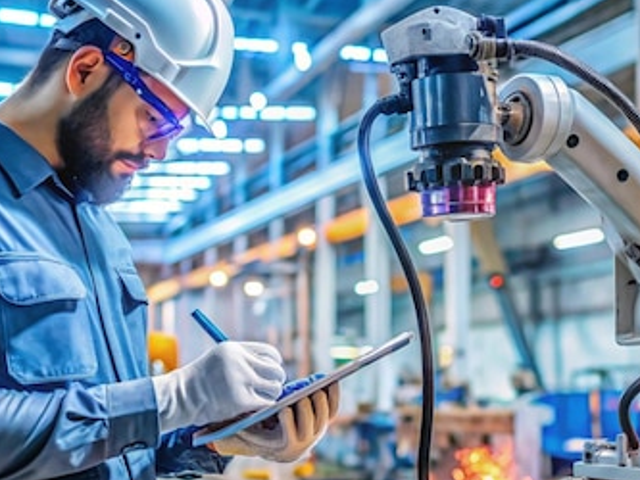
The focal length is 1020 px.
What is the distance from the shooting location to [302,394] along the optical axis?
146cm

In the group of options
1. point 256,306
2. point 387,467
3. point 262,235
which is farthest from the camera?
point 256,306

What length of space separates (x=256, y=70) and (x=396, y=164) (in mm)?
4855

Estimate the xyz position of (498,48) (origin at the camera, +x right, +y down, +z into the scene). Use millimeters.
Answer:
(233, -250, 1319)

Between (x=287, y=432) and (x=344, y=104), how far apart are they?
34.2 ft

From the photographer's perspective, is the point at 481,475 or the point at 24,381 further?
the point at 481,475

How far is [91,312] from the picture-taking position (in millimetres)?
1594

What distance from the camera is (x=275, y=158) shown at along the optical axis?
12.4 m

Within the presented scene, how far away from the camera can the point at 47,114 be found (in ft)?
5.36

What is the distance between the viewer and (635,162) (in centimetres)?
140

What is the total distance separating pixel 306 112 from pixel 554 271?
193 inches

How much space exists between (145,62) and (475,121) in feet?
1.81

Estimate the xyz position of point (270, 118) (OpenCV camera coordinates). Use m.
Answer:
(-0.57, -1.42, 12.01)

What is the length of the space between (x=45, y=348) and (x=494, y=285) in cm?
1090

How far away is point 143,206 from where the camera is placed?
1844 cm

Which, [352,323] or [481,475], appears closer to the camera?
[481,475]

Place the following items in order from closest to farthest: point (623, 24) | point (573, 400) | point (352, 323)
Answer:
point (623, 24), point (573, 400), point (352, 323)

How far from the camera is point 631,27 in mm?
5524

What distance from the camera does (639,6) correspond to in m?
5.44

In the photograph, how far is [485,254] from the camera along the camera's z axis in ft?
39.6

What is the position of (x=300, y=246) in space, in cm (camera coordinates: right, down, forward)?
(-23, 8, 1242)

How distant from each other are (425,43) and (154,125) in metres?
0.52

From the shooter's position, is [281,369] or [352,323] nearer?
[281,369]
